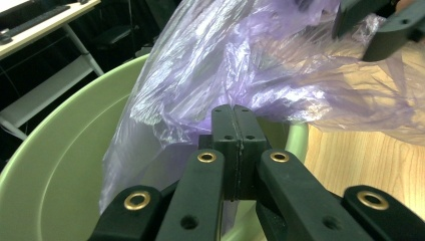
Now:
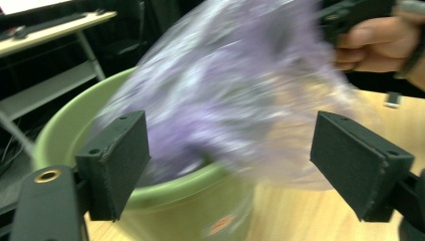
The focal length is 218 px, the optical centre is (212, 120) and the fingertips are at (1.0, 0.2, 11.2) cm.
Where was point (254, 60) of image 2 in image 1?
[314, 43]
